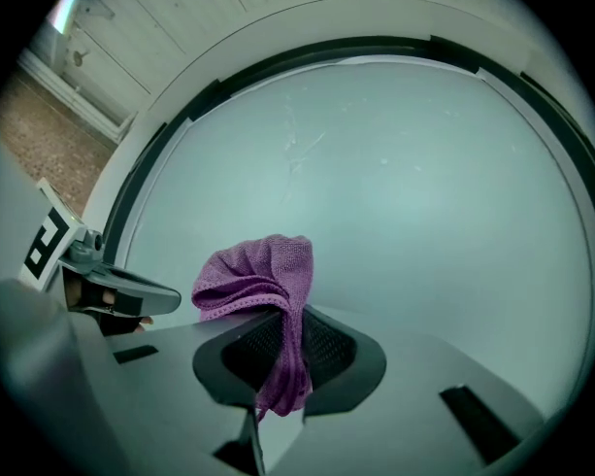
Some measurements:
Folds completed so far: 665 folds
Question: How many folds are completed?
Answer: 665 folds

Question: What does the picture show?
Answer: A gripper with dark fingertips holds a crumpled purple cloth over a pale surface, with another device bearing a black-and-white marker at the left.

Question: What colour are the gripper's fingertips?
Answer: Black or dark grey

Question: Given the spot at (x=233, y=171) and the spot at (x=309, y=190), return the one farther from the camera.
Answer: the spot at (x=233, y=171)

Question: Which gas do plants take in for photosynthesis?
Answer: Carbon dioxide

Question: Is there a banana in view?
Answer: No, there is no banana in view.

